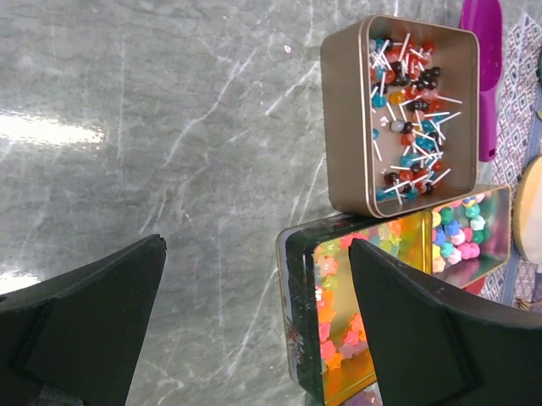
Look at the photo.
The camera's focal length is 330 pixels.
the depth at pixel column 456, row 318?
6.6 cm
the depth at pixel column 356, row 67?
29.2 cm
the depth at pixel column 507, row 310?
7.1 cm
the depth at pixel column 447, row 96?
40.7 cm
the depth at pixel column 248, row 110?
29.4 cm
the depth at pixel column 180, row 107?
26.3 cm
